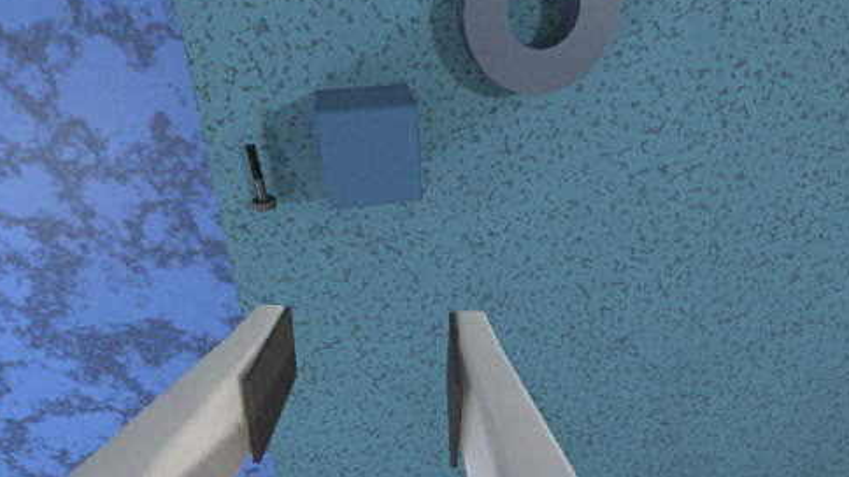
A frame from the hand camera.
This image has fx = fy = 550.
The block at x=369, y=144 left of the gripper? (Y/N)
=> Y
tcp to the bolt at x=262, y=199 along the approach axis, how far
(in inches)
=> Approx. 5.7 in.
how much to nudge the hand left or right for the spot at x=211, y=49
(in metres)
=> My estimate is 0.080 m to the left.
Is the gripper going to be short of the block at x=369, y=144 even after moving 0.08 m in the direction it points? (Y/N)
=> Y
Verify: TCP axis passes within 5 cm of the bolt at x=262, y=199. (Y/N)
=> N
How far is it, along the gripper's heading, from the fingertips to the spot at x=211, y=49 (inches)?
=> Still 5.5 in.
